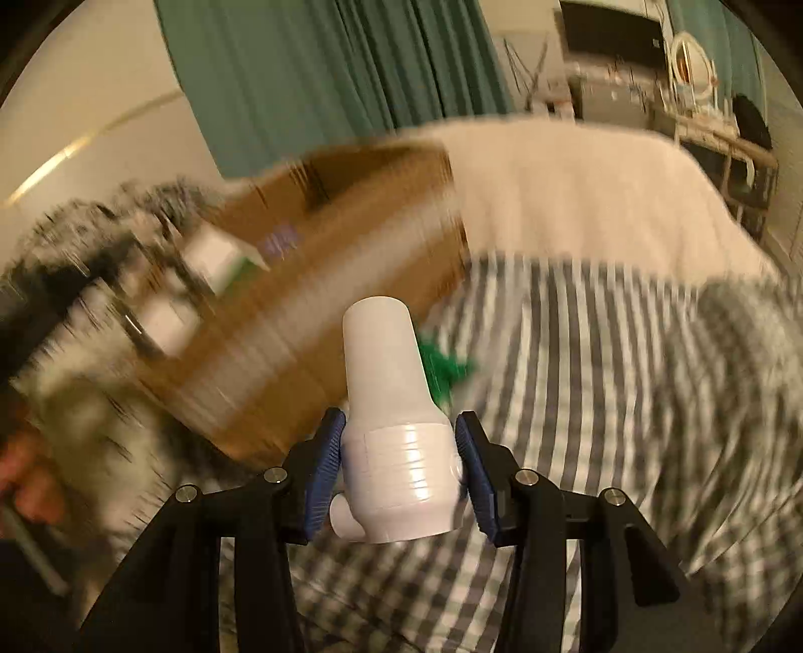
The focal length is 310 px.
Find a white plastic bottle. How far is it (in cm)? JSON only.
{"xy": [397, 437], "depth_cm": 9.6}
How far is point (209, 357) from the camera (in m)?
0.14
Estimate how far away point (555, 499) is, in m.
0.07
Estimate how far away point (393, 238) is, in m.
0.21
